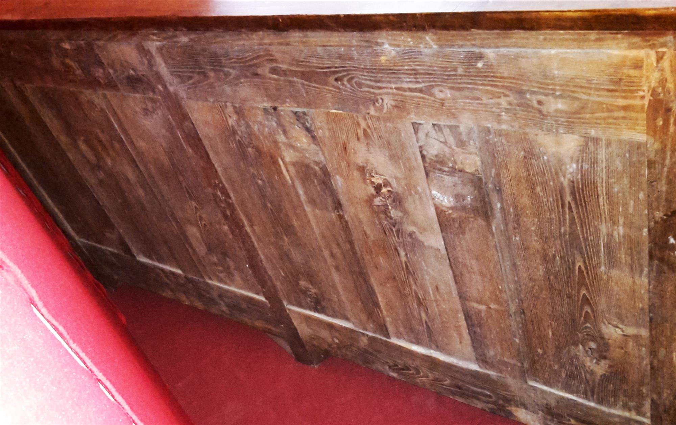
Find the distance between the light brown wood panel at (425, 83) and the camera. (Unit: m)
1.564m.
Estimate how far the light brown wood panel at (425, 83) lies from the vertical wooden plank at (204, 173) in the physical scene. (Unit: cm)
71.7cm.
